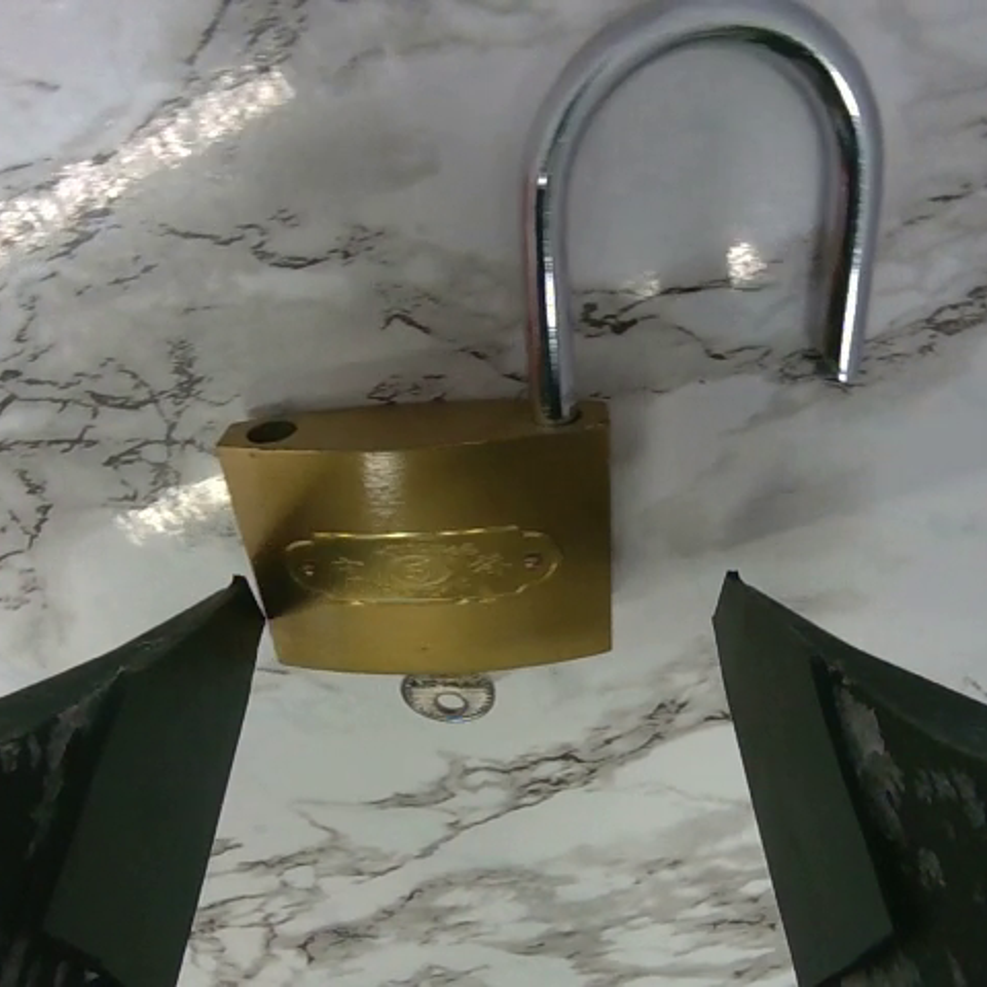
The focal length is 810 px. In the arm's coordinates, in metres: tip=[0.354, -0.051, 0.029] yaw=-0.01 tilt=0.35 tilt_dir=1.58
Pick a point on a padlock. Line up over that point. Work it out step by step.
Padlock: pixel (426, 539)
Where the gripper would land: (484, 604)
Error right in the image ≈ -0.009 m
Error up in the image ≈ 0.016 m
Image right, in the arm's axes = (cos(yaw), sin(yaw)) = (cos(-0.01), sin(-0.01)) = (1.000, -0.010)
Image up, in the arm's axes = (-sin(yaw), cos(yaw)) = (0.010, 1.000)
Move = error right × image right + error up × image up = -0.009 × (1.000, -0.010) + 0.016 × (0.010, 1.000) = (-0.009, 0.016) m
Target = tip + move = (0.354, -0.051) + (-0.009, 0.016) = (0.345, -0.035) m
Length of the move = √((-0.009)² + 0.016²) = 0.018 m
Lined up already (within 0.02 m)? 0.018 < 0.02, so yes
